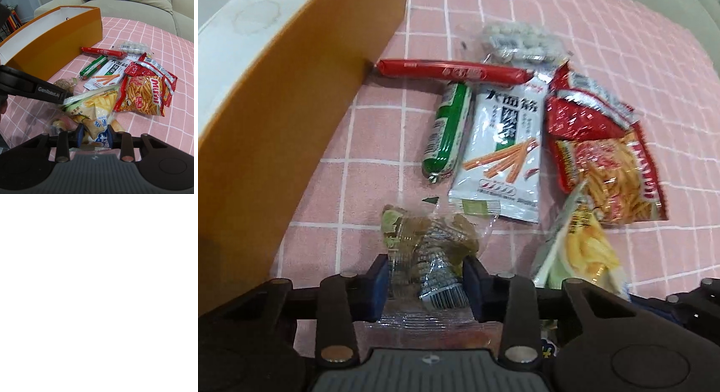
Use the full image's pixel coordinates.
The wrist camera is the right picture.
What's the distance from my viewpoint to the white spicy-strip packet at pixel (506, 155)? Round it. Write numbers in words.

Twenty-two centimetres

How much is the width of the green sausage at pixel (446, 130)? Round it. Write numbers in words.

Two centimetres

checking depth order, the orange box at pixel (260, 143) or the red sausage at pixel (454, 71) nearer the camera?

The orange box

